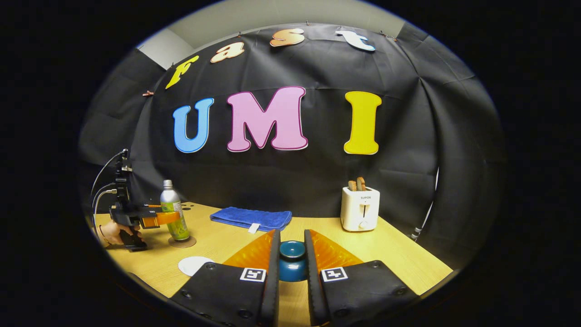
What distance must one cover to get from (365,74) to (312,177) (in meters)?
0.670

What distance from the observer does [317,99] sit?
24.13 inches

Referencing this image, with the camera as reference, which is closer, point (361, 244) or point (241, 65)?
point (361, 244)

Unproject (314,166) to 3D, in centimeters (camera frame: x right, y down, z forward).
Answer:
(10.8, -0.4, 67.1)

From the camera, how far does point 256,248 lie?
99mm

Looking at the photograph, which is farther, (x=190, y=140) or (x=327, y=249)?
(x=190, y=140)

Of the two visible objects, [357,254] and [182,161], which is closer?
[357,254]

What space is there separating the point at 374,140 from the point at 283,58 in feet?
2.371

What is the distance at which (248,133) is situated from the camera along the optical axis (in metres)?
0.701

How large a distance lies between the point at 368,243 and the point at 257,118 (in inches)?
29.80

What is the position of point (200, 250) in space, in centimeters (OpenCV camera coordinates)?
(-29.3, 30.2, 33.3)

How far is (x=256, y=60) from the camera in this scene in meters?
0.651

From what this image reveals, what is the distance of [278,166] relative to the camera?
2.296 ft

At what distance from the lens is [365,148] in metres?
0.585

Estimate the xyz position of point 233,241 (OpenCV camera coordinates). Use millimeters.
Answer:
(-210, 302, 438)

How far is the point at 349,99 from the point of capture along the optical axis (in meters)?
0.565

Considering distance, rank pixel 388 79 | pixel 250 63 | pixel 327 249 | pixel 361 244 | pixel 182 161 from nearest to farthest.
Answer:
pixel 327 249 → pixel 361 244 → pixel 388 79 → pixel 250 63 → pixel 182 161

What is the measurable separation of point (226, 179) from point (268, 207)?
11.40 inches

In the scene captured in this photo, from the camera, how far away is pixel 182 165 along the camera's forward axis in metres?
0.779

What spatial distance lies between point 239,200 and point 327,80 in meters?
0.856

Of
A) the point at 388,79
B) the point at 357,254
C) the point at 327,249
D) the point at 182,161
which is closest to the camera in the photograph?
the point at 327,249

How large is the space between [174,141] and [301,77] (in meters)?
0.938

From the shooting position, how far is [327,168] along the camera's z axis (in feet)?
2.168
